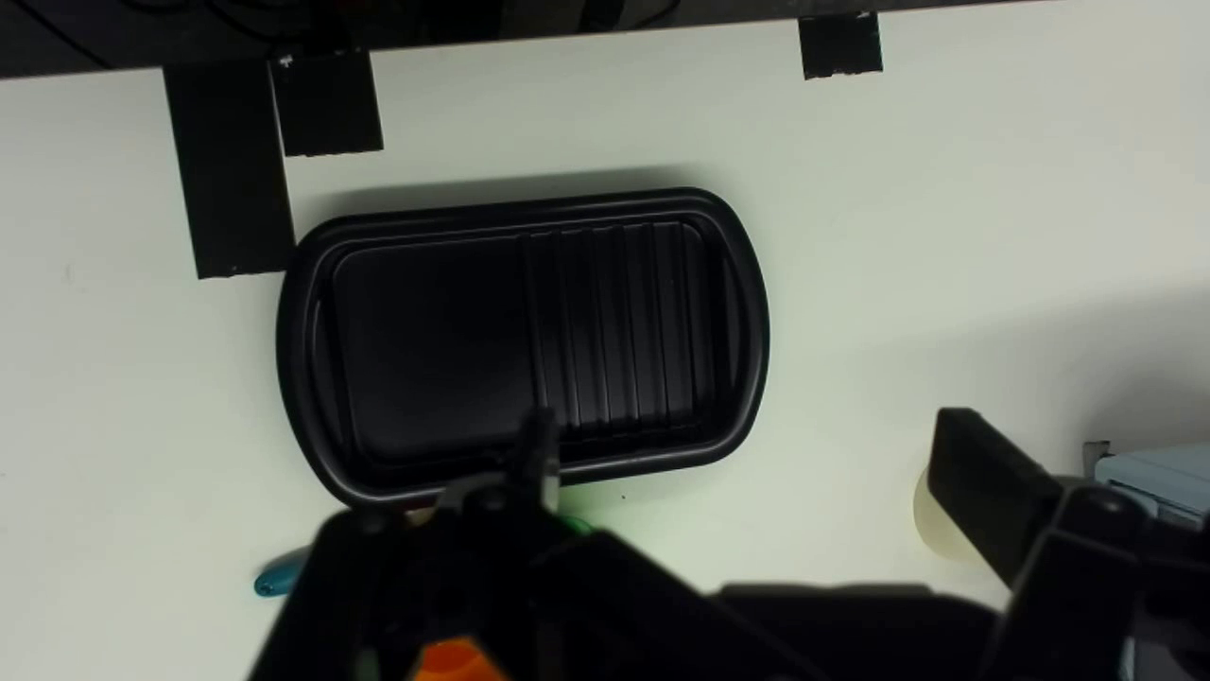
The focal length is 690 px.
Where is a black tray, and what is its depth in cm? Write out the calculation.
Location: (435, 341)
Endpoints: (277, 369), (769, 328)
Size in pixels = sqrt((769 - 277)^2 + (369 - 328)^2) = 494 px
True size ≈ 26.4 cm
Distance = focal length * true size / size in pixels = 690 * 26.4 / 494 = 36.9 cm
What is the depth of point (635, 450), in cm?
39.2
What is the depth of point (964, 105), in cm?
42.0
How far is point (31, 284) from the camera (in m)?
0.344
